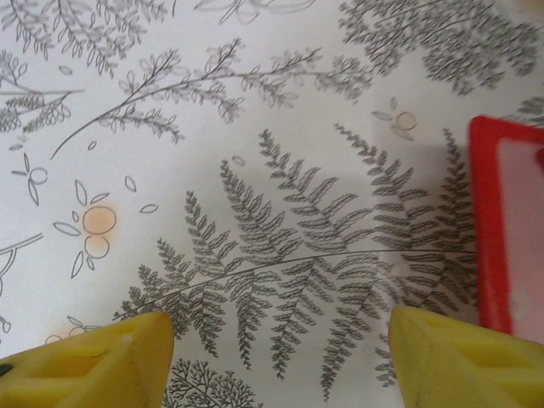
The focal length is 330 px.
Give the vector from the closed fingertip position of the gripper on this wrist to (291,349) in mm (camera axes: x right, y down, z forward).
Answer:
(4, 19, 28)

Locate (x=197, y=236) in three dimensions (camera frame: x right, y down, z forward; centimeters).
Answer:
(-2.9, 1.2, 12.6)

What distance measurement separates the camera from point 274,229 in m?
0.126

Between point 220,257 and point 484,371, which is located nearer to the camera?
point 484,371

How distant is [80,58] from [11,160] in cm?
4.9

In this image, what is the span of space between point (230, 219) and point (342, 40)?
0.086 metres

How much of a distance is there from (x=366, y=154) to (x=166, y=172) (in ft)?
0.258

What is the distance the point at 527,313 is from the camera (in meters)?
0.114

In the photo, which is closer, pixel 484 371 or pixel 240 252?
pixel 484 371

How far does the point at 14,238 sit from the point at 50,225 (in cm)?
1.5

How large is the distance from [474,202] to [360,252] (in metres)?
0.049

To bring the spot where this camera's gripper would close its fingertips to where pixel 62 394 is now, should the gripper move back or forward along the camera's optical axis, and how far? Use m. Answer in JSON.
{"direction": "back", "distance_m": 0.036}

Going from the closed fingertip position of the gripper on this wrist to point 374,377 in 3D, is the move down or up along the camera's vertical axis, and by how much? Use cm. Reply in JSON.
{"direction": "down", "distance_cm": 2.9}

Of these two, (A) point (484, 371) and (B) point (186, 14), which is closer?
(A) point (484, 371)

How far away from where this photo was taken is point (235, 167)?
129mm

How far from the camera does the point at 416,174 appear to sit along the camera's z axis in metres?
0.129

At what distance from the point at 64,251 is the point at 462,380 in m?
0.133

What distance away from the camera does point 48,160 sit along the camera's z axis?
129 mm

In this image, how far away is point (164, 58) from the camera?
13.4cm

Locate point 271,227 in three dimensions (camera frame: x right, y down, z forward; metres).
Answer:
(-0.001, 0.009, 0.127)

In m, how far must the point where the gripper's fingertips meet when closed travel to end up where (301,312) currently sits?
0.031

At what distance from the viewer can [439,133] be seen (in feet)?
0.428

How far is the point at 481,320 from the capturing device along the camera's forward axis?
11.8 centimetres

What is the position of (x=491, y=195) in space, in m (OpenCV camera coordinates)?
(0.077, -0.003, 0.116)

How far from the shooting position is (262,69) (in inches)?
5.25
